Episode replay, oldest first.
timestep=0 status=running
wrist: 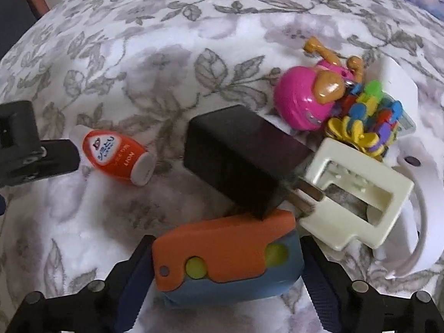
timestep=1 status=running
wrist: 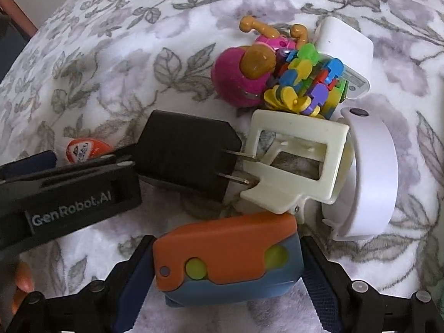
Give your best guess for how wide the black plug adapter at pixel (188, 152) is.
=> 0.036 m
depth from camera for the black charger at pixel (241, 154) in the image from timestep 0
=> 0.095 m
